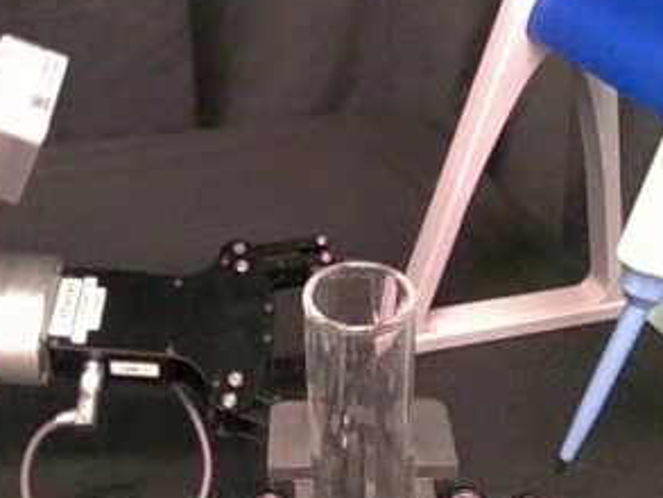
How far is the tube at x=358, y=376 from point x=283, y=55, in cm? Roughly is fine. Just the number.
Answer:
72
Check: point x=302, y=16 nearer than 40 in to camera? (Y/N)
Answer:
Y.
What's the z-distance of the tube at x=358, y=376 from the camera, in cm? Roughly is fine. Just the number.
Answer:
14
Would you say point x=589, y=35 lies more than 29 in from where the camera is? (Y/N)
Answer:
N.
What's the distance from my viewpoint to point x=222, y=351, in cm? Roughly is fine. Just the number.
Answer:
39
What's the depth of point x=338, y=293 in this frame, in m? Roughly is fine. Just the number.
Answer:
0.14
